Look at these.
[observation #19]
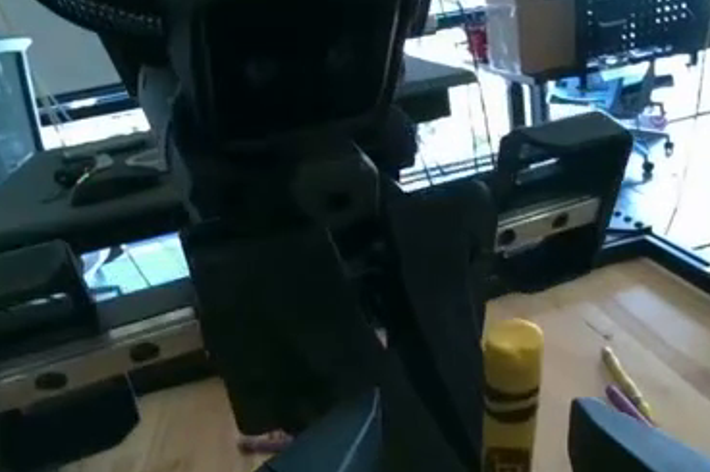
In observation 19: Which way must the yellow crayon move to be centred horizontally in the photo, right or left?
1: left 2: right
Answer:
1
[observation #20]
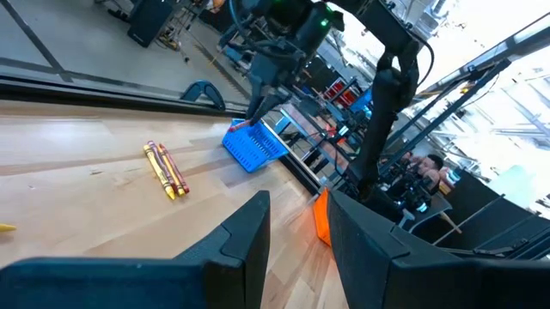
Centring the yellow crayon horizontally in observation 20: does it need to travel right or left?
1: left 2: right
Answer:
2
